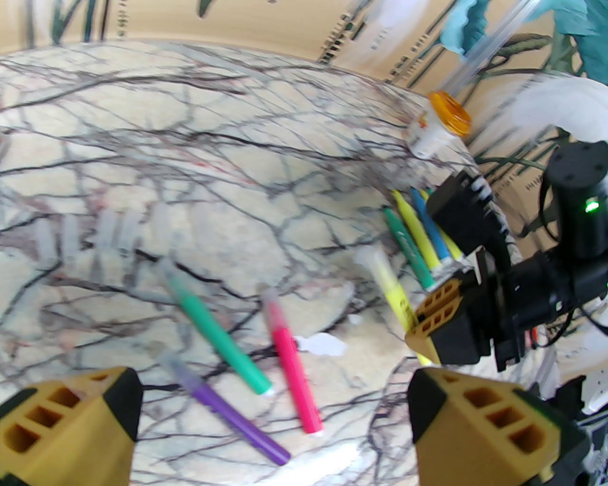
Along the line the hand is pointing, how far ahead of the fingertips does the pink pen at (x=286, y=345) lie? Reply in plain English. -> Looks like 11.3 cm.
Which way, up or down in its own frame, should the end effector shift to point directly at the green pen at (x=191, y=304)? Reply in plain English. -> Shift down.
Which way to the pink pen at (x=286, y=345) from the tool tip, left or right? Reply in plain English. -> Right, judging by the image.
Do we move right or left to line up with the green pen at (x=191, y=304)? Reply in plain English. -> Left, judging by the image.
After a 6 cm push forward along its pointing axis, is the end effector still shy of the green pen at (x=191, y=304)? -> yes
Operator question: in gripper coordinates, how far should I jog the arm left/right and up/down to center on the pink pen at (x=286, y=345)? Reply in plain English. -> Shift 1.8 cm to the right and 10.6 cm down.
